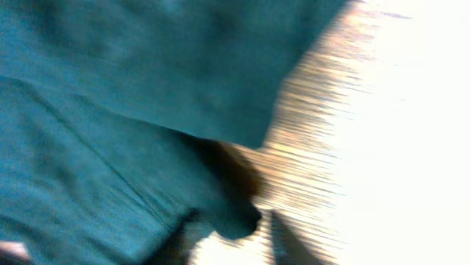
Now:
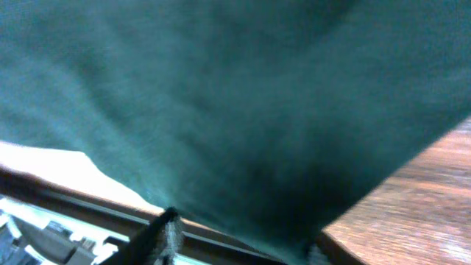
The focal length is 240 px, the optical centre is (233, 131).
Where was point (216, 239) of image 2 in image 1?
out of view
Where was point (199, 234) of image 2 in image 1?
out of view
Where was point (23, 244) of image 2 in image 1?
out of view
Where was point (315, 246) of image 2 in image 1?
on the gripper
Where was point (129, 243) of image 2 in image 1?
on the gripper
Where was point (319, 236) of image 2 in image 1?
on the gripper
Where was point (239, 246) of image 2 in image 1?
out of view
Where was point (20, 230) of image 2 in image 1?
out of view
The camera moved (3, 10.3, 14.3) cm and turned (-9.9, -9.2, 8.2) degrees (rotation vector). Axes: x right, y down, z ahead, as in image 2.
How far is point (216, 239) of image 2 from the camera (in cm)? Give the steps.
Same point in image 1: out of view, so can't triangulate
Depth ≈ 13.2 cm
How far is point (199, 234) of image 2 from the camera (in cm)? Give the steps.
Same point in image 1: out of view, so can't triangulate
Depth ≈ 13.4 cm
